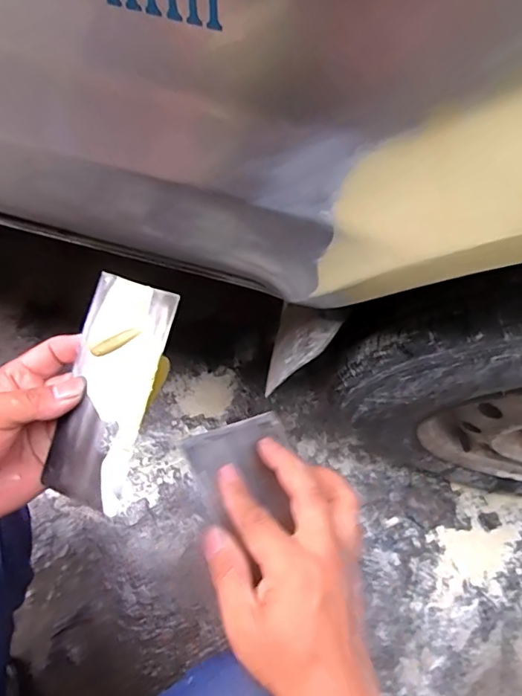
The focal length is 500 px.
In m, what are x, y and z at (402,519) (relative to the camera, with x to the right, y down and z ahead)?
(0.226, 0.274, 0.803)

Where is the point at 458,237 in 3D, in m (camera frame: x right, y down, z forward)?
(0.117, -0.066, 0.298)

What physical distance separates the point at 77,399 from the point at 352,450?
61.1cm

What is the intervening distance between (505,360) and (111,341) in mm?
299

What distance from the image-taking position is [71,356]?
326mm

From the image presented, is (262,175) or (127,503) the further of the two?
(127,503)

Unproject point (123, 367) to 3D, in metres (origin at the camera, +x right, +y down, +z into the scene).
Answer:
(-0.082, 0.012, 0.299)

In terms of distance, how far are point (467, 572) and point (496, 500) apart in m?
0.13

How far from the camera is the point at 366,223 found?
1.067 feet

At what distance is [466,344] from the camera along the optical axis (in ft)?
1.34

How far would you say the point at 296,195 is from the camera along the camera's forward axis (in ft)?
1.09

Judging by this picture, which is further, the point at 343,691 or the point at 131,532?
the point at 131,532

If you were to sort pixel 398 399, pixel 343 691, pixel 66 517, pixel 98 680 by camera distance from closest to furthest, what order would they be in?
1. pixel 343 691
2. pixel 398 399
3. pixel 98 680
4. pixel 66 517

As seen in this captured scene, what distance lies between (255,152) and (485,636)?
2.527 feet

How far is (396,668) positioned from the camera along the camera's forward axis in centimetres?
71.8

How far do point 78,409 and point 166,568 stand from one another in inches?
21.19

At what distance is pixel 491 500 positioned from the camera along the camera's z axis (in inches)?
32.49

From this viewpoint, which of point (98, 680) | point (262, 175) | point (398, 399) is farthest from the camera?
point (98, 680)

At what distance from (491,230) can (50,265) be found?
1.04 meters

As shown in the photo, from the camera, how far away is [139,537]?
77.3 centimetres

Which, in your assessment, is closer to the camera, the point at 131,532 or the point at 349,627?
the point at 349,627

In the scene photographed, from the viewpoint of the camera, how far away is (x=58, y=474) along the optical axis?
30.3 centimetres

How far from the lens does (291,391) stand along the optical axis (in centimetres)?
88.1
